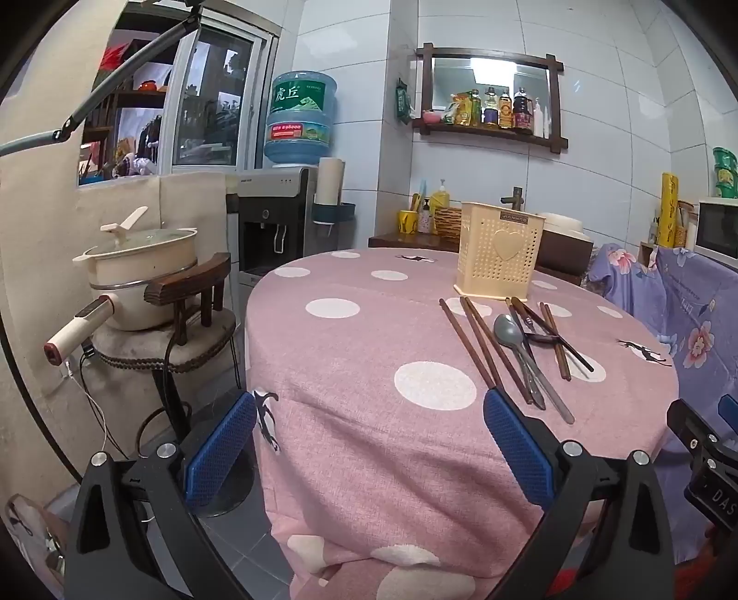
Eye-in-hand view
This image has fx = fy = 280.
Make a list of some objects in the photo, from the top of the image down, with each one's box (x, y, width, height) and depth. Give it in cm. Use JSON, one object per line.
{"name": "blue water jug", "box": [264, 71, 73, 94], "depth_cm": 83.0}
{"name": "black water dispenser", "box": [237, 166, 117, 120], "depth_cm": 93.0}
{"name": "wicker basket", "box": [454, 203, 91, 97], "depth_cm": 41.7}
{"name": "wicker basket", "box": [434, 207, 28, 33], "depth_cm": 98.0}
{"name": "yellow cup", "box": [398, 210, 20, 24], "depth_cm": 124.1}
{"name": "wooden chair", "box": [92, 252, 149, 190], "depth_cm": 51.0}
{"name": "wooden chopstick", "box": [539, 302, 32, 79], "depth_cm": 39.3}
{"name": "metal spoon", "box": [494, 314, 81, 111], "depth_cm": 30.0}

